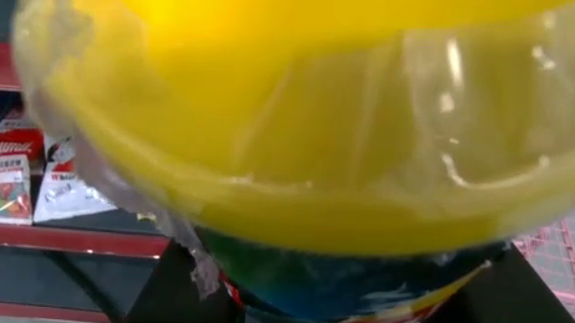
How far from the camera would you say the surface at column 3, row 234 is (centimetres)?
Roughly 72.2 cm.

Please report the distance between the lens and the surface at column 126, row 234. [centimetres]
Roughly 71.2 cm.

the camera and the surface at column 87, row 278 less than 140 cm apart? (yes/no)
Yes.

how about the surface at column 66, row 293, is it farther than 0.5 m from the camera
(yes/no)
Yes.

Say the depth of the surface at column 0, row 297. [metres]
Roughly 1.069 m.

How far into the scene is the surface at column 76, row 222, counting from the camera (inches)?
Roughly 28.2 in.

